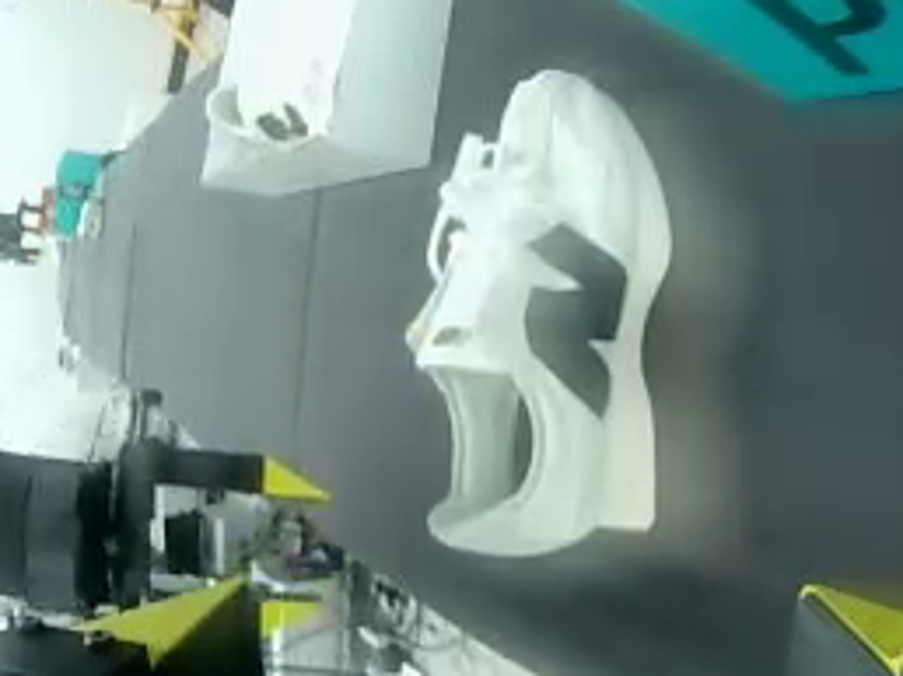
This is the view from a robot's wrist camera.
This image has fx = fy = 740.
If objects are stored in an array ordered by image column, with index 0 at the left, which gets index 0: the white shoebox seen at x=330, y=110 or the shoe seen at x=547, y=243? the white shoebox
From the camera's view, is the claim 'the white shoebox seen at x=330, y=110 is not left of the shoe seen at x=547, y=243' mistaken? yes
